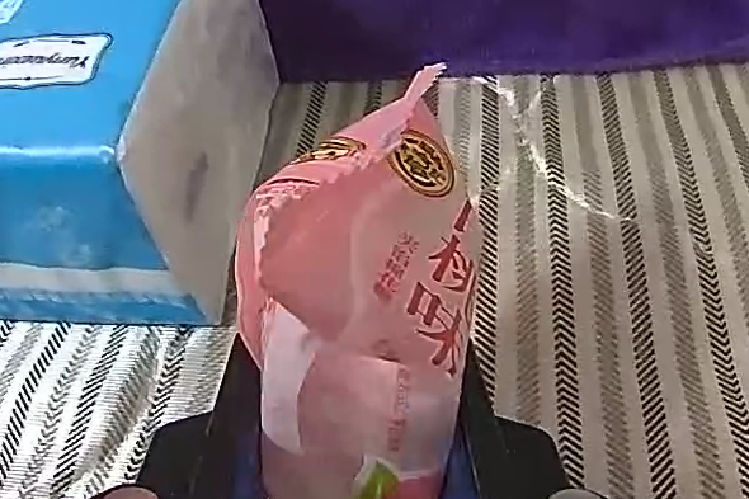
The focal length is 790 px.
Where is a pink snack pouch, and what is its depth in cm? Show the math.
Pixel: (354, 262)
Opposite edges: (252, 351), (470, 315)
Size in the image = √((470 − 252)² + (351 − 315)²) = 221 px
Physical size ≈ 3.0 cm
Distance = focal length × physical size ÷ size in the image = 790 × 3.0 ÷ 221 = 10.7 cm
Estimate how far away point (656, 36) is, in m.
0.20
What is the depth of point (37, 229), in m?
0.14
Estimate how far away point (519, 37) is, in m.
0.20
